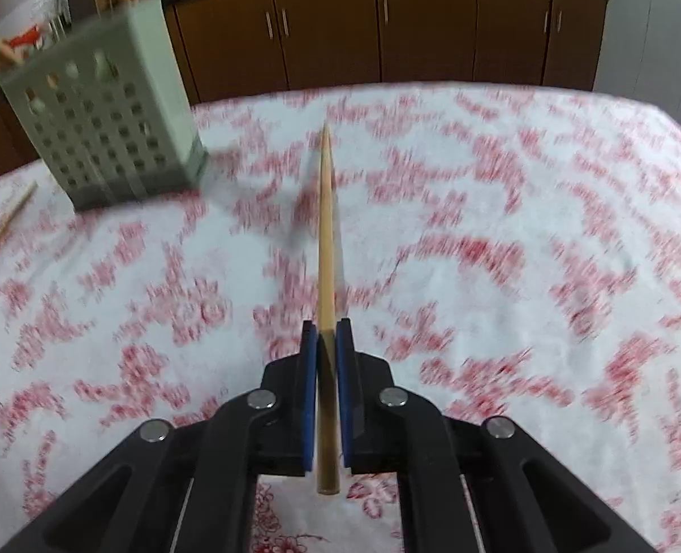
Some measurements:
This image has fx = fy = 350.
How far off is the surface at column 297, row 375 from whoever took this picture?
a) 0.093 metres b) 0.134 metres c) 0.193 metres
a
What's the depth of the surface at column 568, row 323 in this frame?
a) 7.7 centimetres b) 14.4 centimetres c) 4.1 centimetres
b
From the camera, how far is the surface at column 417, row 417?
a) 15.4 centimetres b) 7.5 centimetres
b
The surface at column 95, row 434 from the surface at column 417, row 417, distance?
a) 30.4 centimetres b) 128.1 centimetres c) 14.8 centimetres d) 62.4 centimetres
c
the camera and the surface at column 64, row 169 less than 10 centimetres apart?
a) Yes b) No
b
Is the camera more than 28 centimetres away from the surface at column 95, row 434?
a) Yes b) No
b
